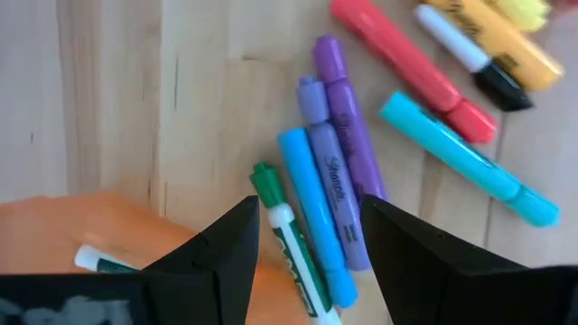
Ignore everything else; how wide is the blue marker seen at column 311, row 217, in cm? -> 2 centimetres.
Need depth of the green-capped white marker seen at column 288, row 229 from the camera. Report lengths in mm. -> 184 millimetres.
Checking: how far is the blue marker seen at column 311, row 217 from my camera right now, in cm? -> 18 centimetres.
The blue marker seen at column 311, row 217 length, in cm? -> 12 centimetres.
